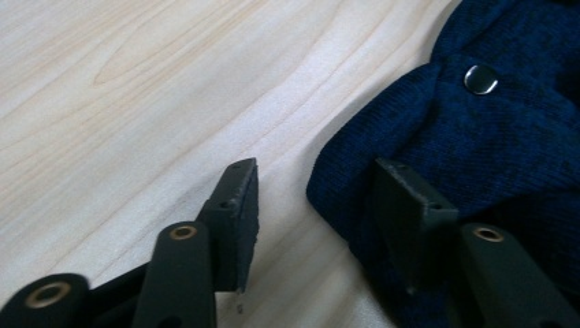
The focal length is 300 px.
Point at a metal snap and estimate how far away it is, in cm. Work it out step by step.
Location: (480, 79)
Opposite edges: (465, 72), (496, 88)
Size in the image = sqrt((496 - 465)^2 + (88 - 72)^2) = 35 px
Actual size ≈ 1.4 cm
Depth = focal length * actual size / size in the image = 300 * 1.4 / 35 = 12.0 cm
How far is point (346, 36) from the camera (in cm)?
14.3
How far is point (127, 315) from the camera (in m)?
0.061
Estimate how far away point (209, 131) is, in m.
0.123
